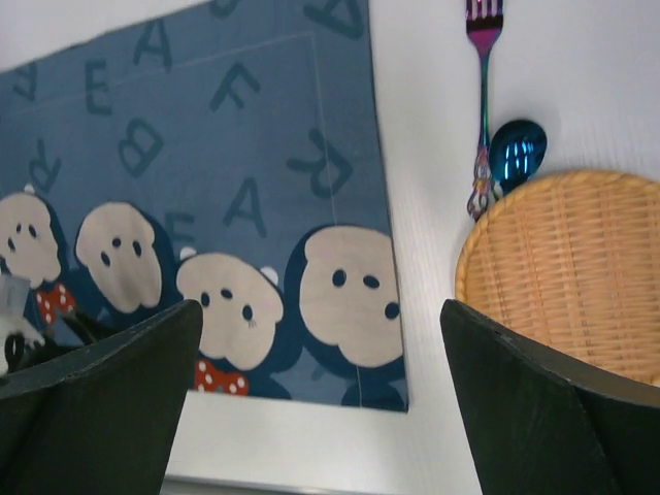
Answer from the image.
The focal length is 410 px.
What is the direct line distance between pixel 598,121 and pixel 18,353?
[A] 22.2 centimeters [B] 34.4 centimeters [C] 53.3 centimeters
C
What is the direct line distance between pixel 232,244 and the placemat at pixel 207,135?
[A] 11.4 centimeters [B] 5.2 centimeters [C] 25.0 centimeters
A
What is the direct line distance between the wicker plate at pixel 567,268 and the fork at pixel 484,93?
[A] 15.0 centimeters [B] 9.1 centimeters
A
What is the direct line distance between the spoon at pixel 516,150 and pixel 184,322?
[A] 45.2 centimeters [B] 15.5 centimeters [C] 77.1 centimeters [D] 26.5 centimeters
D
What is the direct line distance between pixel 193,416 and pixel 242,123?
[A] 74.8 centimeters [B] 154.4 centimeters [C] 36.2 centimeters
C
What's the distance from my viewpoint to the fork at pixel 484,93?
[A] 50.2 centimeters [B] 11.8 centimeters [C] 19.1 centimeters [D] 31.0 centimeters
D
